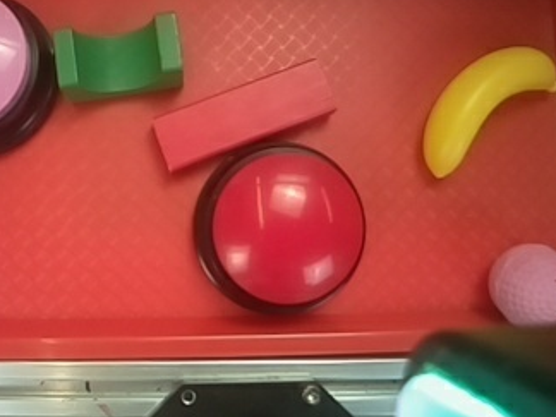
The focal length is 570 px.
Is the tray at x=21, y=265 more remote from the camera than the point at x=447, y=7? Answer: Nope.
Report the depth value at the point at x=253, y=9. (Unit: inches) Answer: 12.4 inches.
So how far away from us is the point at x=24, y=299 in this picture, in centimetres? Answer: 28.6 centimetres.
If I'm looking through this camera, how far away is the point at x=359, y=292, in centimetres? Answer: 31.2 centimetres.
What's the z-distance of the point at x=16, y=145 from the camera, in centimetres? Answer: 28.9 centimetres.
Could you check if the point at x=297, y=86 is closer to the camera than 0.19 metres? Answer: Nope.
